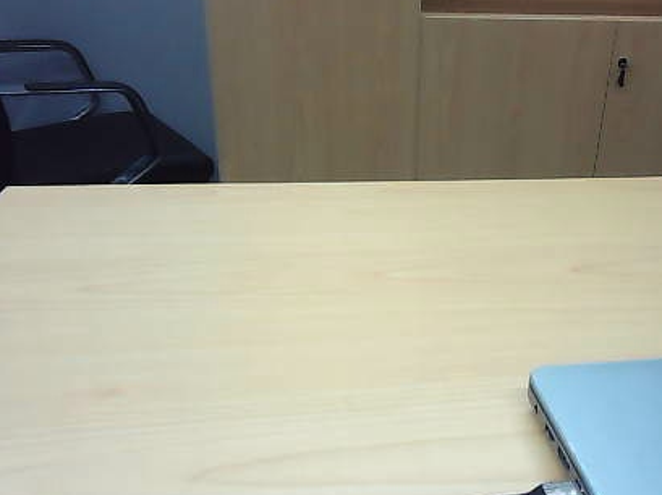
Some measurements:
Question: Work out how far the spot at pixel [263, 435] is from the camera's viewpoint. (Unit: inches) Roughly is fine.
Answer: approximately 15 inches

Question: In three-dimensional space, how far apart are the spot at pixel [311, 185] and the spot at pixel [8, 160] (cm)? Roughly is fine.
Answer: approximately 129 centimeters

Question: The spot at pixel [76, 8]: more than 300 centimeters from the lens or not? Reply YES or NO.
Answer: NO

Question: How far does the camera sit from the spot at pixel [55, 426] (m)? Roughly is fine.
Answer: approximately 0.39 meters

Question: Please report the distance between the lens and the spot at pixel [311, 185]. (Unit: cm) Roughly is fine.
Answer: approximately 73 centimeters

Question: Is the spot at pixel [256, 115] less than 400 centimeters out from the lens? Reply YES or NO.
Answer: YES

